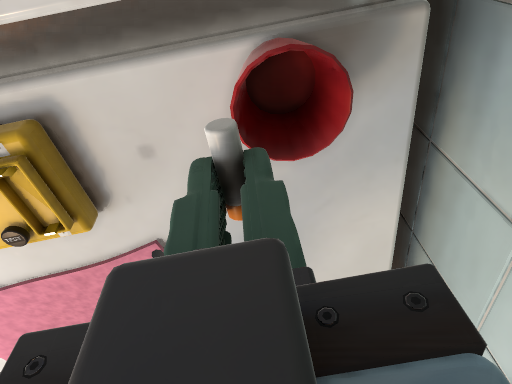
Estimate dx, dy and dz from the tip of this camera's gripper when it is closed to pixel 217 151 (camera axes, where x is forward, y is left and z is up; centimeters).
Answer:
(-1.8, 0.6, 1.0)

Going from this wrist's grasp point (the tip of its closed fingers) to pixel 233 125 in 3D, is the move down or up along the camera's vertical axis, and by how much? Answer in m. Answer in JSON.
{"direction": "up", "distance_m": 0.021}

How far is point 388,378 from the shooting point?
55mm

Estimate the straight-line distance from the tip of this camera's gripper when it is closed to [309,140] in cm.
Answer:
6.9

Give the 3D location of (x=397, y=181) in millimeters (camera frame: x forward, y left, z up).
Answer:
(280, -120, 9)

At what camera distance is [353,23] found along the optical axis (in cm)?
20.0

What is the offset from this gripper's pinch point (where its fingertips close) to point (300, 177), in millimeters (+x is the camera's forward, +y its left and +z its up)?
(111, -47, 5)

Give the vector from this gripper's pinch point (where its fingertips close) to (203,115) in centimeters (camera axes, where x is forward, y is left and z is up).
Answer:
(7.0, 2.6, 4.6)

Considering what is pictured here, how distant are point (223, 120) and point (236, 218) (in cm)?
4.8

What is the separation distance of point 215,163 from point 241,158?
0.012 metres

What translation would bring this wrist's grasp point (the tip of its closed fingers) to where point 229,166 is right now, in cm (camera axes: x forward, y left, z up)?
(-1.5, 0.1, 0.4)

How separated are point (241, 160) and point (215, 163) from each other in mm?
11

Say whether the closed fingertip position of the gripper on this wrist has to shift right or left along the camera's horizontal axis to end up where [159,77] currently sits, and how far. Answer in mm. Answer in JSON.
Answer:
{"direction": "left", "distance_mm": 51}

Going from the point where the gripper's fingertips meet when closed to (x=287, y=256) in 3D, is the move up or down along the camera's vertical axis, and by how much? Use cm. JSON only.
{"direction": "down", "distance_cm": 1.7}

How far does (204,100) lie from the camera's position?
221mm

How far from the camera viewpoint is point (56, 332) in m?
0.074

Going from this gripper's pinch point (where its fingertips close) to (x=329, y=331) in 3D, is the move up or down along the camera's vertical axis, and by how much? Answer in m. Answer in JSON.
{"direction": "down", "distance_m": 0.034}

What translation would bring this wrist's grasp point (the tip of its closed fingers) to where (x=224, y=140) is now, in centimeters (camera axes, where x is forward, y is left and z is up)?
(-2.2, 0.2, 1.4)

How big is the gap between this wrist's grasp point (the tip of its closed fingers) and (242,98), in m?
0.065

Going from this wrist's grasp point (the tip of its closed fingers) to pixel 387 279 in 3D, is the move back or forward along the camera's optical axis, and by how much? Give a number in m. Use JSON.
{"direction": "back", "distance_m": 0.087}
